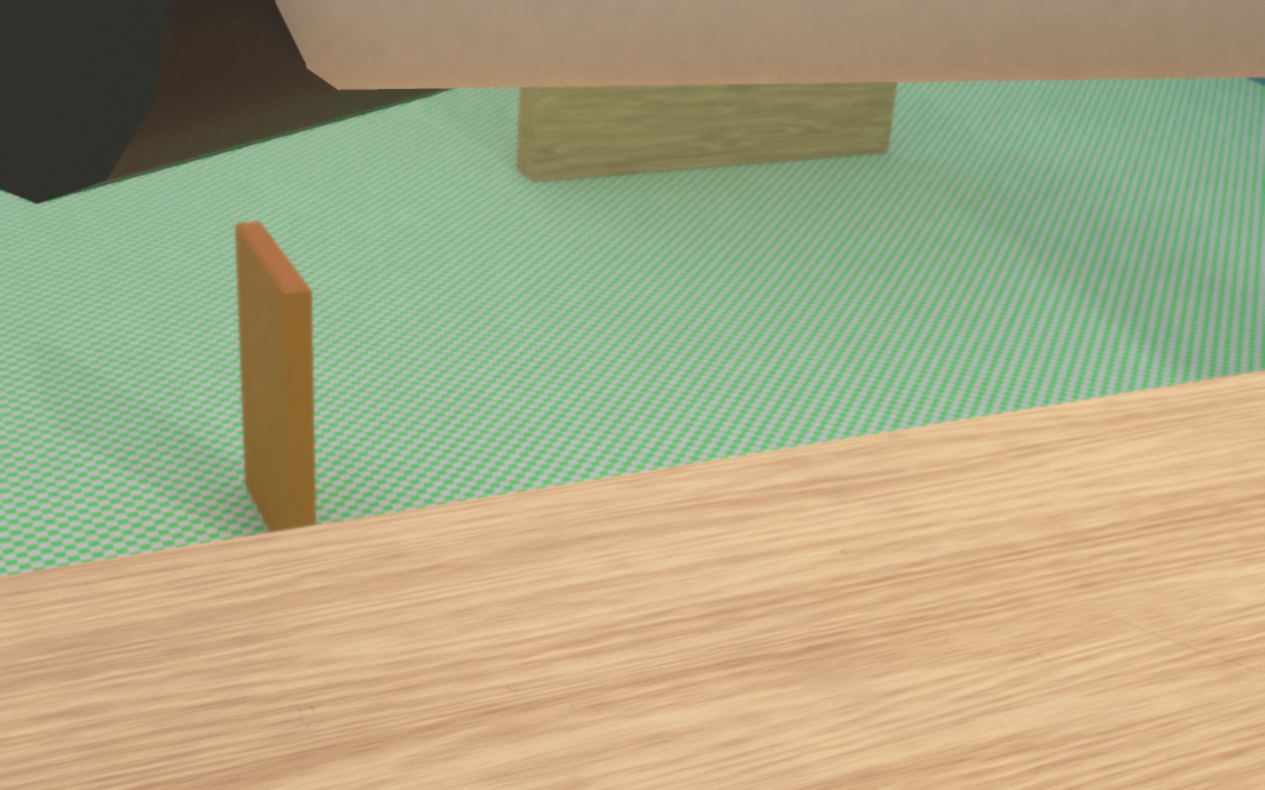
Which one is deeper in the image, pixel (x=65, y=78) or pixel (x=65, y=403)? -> Pixel (x=65, y=403)
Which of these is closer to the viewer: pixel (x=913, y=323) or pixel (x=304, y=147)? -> Pixel (x=913, y=323)
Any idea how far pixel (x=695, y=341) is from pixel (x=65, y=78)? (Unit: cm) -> Roughly 239 centimetres
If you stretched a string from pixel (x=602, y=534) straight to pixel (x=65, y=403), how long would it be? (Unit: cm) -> Roughly 191 centimetres
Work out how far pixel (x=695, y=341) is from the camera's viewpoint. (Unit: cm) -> Roughly 264 centimetres
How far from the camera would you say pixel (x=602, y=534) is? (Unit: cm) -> Roughly 56 centimetres
